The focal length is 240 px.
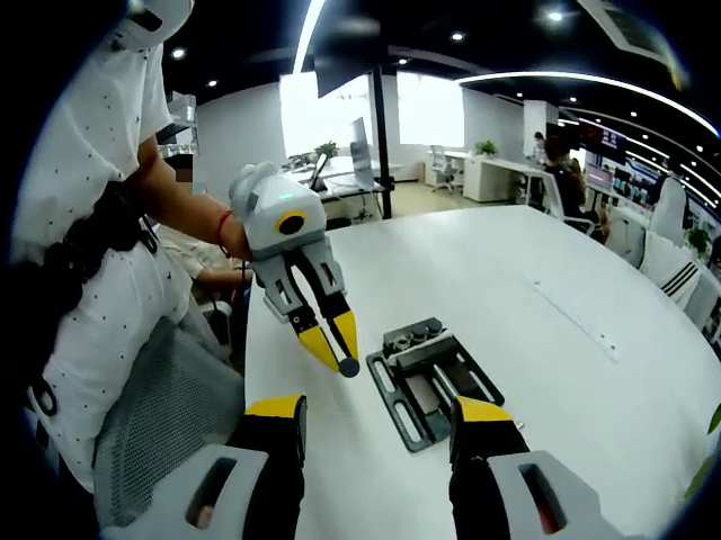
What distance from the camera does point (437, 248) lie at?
0.60 meters

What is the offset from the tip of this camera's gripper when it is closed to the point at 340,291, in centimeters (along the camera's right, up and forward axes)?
(-3.4, 5.4, 11.1)

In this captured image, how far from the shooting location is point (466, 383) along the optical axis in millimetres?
259

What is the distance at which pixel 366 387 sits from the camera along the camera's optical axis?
11.65 inches

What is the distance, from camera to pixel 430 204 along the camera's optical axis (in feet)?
10.53

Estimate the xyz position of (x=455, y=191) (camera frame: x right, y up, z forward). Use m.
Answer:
(1.491, 1.620, 3.797)

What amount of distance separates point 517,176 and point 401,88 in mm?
2680

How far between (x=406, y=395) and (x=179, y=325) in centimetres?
32.2

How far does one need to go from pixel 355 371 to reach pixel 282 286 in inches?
4.19

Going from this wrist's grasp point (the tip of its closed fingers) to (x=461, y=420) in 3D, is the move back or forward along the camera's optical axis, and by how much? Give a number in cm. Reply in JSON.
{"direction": "back", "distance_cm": 4.8}

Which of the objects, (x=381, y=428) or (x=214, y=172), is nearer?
(x=381, y=428)

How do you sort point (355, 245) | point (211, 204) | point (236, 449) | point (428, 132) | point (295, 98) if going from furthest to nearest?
1. point (428, 132)
2. point (295, 98)
3. point (355, 245)
4. point (211, 204)
5. point (236, 449)

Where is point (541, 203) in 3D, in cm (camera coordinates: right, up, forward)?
(262.6, 124.9, 284.8)

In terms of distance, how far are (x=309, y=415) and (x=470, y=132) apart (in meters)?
5.54

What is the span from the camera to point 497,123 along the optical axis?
3.94m

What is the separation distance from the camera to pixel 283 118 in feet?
10.79

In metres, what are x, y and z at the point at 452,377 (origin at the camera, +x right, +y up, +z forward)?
(0.101, -0.115, 0.267)

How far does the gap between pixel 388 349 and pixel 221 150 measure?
4.71 m

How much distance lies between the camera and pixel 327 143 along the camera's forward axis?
2.79 meters

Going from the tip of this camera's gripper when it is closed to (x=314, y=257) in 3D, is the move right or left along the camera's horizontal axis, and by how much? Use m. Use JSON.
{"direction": "left", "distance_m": 0.061}

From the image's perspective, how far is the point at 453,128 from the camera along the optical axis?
3.97 m

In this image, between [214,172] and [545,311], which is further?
[214,172]

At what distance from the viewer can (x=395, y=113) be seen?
3656 mm

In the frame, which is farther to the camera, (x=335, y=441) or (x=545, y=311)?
(x=545, y=311)

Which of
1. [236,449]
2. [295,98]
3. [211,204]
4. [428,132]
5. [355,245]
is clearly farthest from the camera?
[428,132]

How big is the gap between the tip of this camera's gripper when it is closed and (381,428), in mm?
162

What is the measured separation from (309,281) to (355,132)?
0.78 meters
